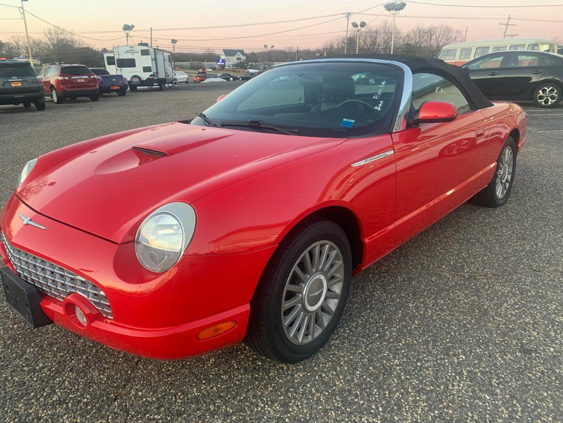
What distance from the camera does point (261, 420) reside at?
1747 mm

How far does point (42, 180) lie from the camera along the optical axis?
2244 mm

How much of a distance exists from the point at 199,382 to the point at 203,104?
14.1 m

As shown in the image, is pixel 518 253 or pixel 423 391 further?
pixel 518 253

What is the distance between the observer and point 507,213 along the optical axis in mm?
4074

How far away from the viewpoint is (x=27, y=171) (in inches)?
96.8

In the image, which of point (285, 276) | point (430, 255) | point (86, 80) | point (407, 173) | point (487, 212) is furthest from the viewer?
point (86, 80)

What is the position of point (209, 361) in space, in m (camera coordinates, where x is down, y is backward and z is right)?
(0.75, -2.07, -0.36)

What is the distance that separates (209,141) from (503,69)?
1139 cm

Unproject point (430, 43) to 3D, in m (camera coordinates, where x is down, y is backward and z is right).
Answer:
(-27.08, -66.31, 24.07)

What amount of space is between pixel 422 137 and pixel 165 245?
1830mm

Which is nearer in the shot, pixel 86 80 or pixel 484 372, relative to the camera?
pixel 484 372

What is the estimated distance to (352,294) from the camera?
268 cm

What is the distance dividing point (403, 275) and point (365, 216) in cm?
89

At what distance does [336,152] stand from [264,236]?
2.24 ft

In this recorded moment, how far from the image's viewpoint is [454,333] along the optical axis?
229cm

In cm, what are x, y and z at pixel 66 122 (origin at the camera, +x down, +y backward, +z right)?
(-239, -1105, -578)

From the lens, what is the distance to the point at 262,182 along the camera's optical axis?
1.80 meters

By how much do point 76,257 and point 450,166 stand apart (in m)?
2.50

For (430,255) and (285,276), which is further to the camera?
(430,255)

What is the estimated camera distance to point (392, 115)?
2.55m

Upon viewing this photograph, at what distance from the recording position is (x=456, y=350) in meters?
2.15

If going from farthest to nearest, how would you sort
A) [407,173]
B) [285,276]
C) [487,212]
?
1. [487,212]
2. [407,173]
3. [285,276]
